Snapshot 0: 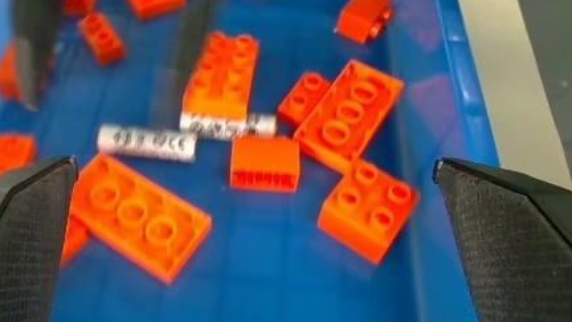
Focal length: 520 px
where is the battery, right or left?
left
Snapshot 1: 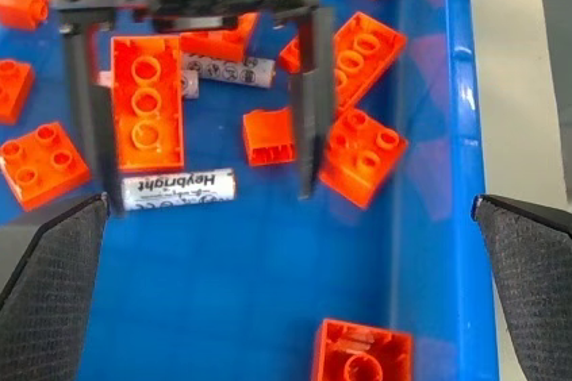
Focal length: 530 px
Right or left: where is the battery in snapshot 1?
left
